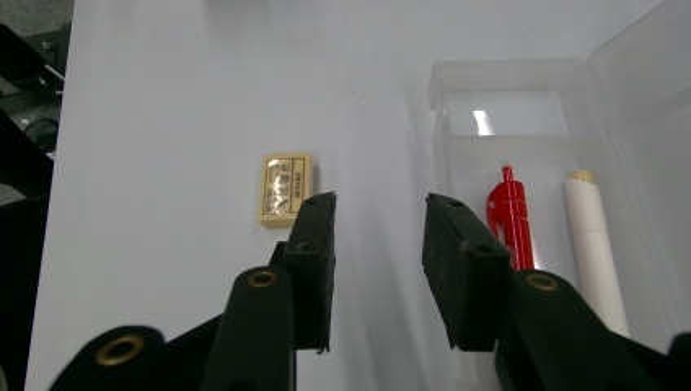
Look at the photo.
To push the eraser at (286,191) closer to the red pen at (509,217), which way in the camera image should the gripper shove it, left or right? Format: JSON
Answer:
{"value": "right"}
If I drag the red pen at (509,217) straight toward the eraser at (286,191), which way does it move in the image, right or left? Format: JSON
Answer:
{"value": "left"}
